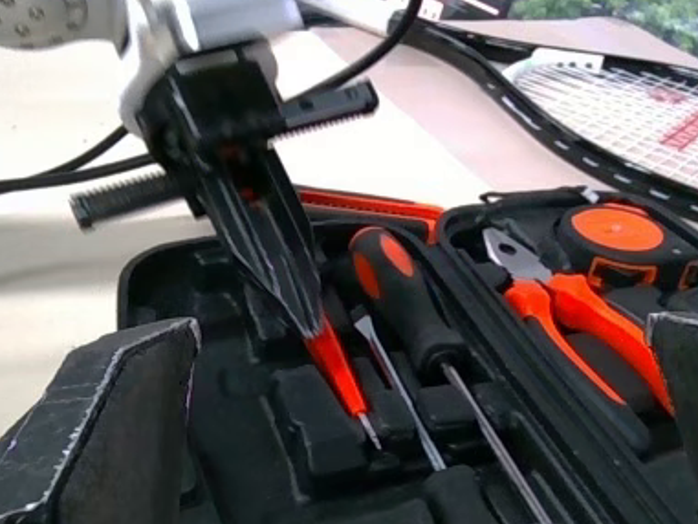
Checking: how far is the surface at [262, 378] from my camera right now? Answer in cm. 27.8 centimeters
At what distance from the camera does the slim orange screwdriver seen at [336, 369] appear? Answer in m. 0.269 meters
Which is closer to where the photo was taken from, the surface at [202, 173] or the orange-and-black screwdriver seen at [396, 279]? The surface at [202, 173]
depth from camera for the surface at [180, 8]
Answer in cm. 23.3 centimeters
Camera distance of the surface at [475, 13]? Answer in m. 0.837 meters
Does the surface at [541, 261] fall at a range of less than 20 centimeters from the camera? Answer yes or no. No
